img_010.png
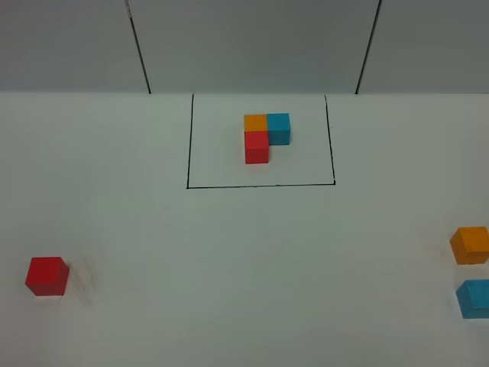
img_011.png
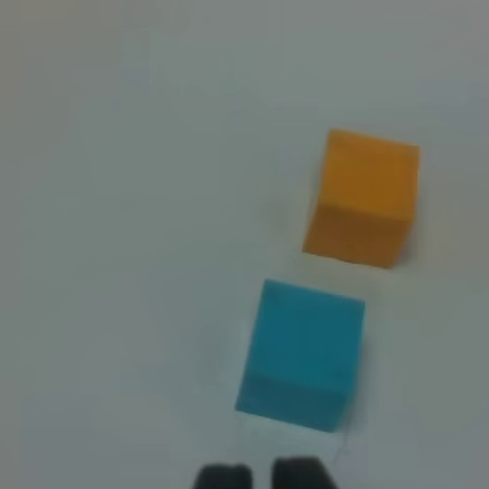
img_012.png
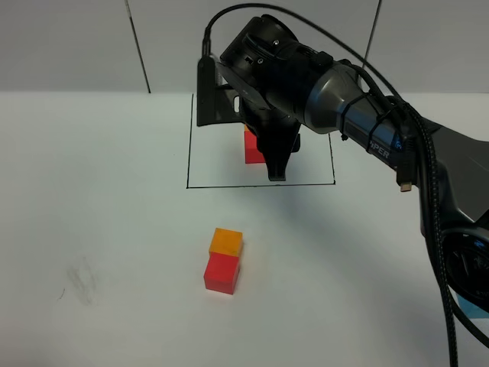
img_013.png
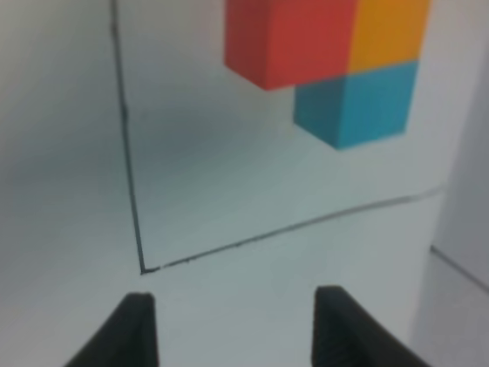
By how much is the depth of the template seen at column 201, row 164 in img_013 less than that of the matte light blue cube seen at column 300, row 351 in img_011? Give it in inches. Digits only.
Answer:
3.7
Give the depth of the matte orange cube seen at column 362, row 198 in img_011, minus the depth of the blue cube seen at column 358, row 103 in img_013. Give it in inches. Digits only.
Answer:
5.6
